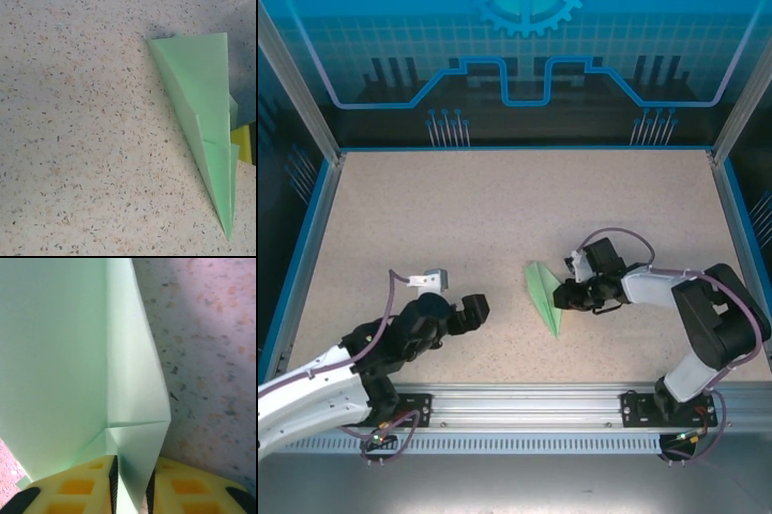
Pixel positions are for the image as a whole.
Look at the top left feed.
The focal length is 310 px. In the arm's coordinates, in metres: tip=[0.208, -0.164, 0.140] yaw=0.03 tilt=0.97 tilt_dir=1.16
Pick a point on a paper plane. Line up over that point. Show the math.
Paper plane: at (205, 112)
Spot straight below the gripper: (9, 218)
Offset right in the picture ≈ 0.157 m
Offset up in the picture ≈ 0.093 m
Picture right, in the arm's axes = (cos(yaw), sin(yaw)) = (cos(0.03), sin(0.03)) = (1.000, 0.030)
Picture up, in the arm's axes = (-sin(yaw), cos(yaw)) = (-0.030, 1.000)
Move = offset right · picture right + offset up · picture up = 0.157 · (1.000, 0.030) + 0.093 · (-0.030, 1.000) = (0.154, 0.098) m
Target = tip + move = (0.208, -0.164) + (0.154, 0.098) = (0.362, -0.066) m
Length of the move = √(0.154² + 0.098²) = 0.183 m
Lined up already (within 0.02 m)? 0.183 ≥ 0.02, so no
